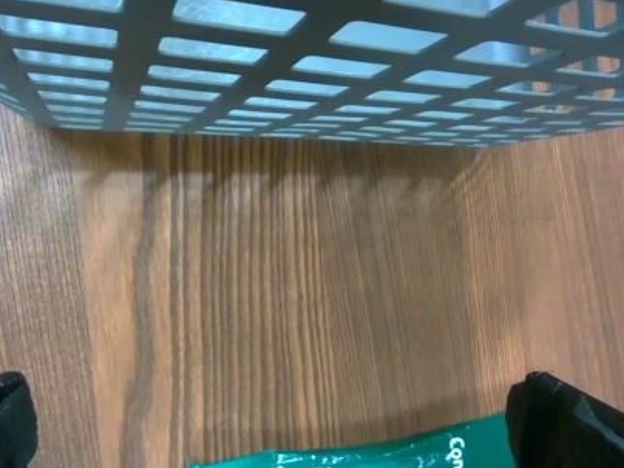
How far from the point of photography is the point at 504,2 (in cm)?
10.8

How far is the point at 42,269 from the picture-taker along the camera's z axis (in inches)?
10.71

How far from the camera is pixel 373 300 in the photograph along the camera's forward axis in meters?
0.359

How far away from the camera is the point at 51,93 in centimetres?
17.4

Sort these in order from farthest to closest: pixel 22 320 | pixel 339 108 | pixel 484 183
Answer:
pixel 484 183 > pixel 22 320 > pixel 339 108

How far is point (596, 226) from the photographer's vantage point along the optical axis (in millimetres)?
457

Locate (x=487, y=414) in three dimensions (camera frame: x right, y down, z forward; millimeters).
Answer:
(133, 138, 394)

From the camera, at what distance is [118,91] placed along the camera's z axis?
16.9cm

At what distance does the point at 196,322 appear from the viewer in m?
0.306

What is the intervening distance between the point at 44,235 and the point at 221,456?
17.0 cm

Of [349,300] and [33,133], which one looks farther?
[349,300]

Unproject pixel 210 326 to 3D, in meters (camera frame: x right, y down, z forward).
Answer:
(-0.063, 0.058, 0.310)

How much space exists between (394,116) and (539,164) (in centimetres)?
26.5

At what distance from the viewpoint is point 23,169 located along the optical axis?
27.1cm

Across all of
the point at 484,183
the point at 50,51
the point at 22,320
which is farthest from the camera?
the point at 484,183

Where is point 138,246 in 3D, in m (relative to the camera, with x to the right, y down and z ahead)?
(-0.104, 0.007, 0.294)

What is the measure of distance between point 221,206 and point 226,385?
0.112 m

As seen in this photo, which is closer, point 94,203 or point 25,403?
point 25,403

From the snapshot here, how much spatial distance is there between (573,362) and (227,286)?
307 mm

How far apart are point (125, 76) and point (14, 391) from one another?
10.2 cm

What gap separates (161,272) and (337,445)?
16.6 centimetres

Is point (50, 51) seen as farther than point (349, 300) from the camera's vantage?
No

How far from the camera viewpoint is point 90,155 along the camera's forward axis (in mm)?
286
